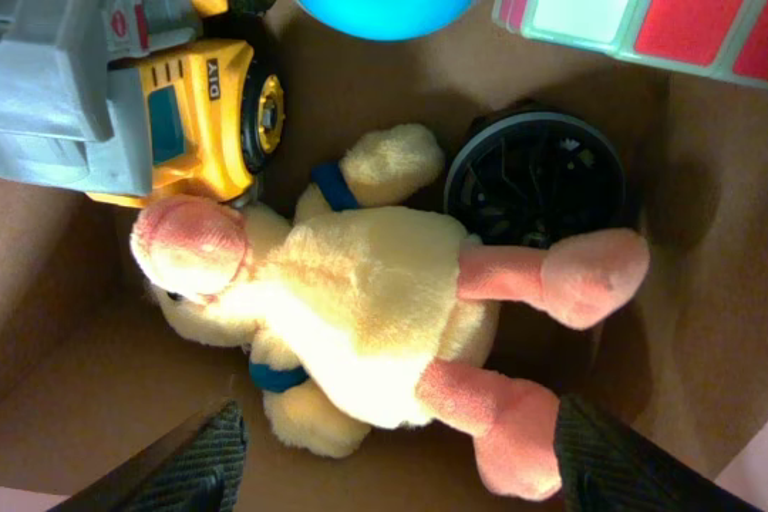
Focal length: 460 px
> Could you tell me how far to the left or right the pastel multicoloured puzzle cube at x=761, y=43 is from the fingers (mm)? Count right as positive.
63
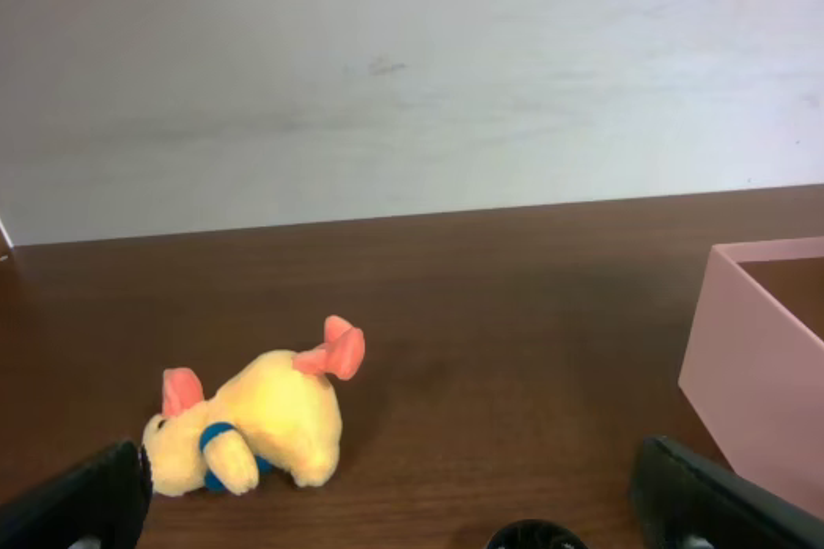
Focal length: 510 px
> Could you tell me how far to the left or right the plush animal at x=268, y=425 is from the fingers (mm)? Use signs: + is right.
-69
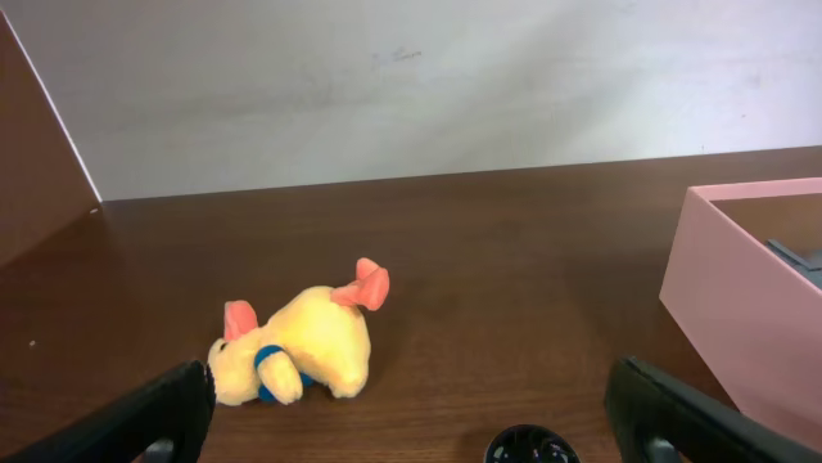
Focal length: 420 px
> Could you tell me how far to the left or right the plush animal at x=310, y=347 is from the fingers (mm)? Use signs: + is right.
-70
